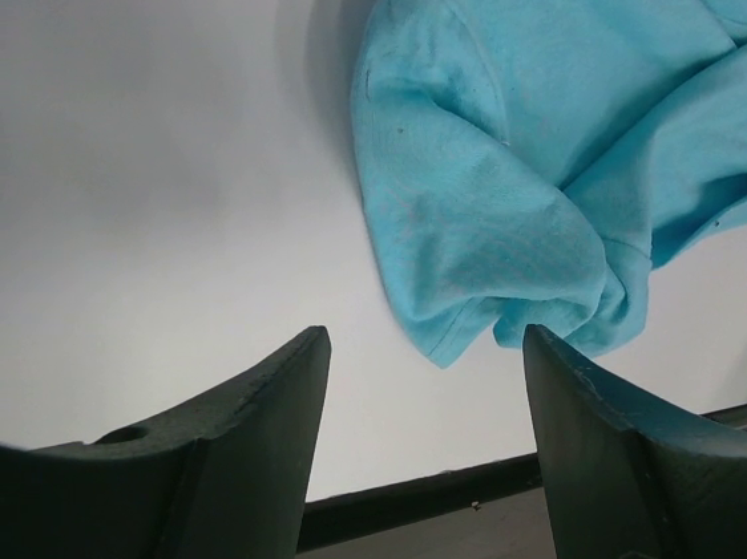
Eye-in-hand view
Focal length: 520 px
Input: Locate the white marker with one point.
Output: not visible
Input: Point to the turquoise t-shirt, then give the depth in metres.
Output: (532, 152), 0.22 m
